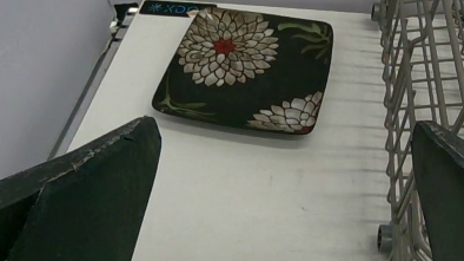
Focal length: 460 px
### What's the distance to the black floral square plate at 244,70 from the camera position? Roughly is fine. Reply in plain English.
Its depth is about 59 cm.

### Let me know whether the black floral square plate at 244,70 exceeds 40 cm in width.
no

